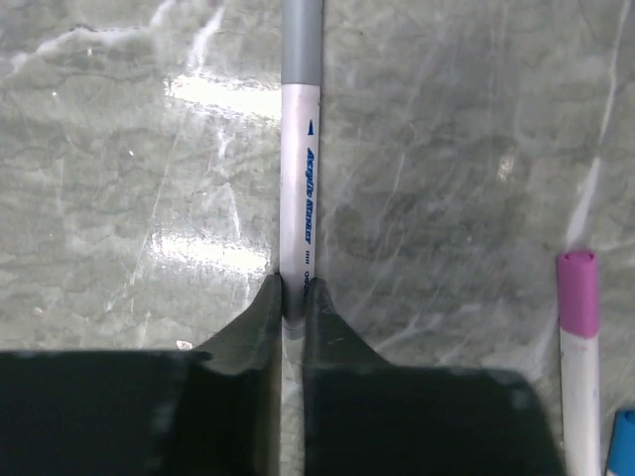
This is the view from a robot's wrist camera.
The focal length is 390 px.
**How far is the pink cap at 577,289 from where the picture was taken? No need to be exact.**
Its depth is about 14 cm.

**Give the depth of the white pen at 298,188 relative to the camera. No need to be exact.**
13 cm or so.

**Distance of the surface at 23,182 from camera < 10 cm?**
no

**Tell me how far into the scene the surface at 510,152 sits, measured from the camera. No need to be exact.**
About 13 cm from the camera.

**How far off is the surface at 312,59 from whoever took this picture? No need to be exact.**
Roughly 12 cm from the viewpoint.

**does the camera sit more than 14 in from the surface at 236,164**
no

